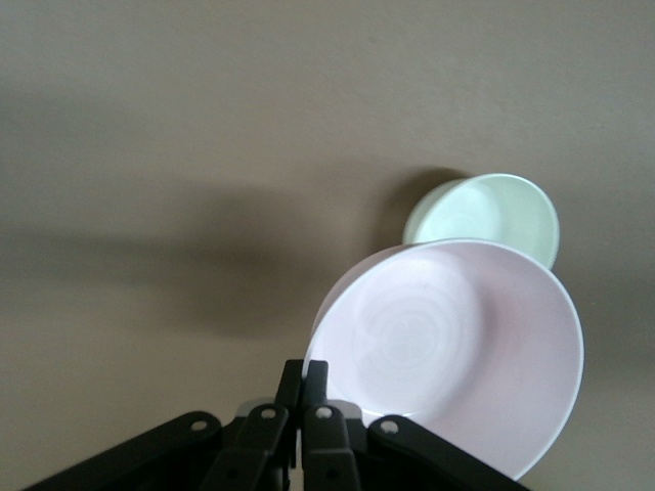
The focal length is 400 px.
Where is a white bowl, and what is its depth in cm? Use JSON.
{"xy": [504, 209], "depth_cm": 31.1}
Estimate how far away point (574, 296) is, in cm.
37.9
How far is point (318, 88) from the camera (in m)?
0.272
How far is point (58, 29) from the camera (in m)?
0.233
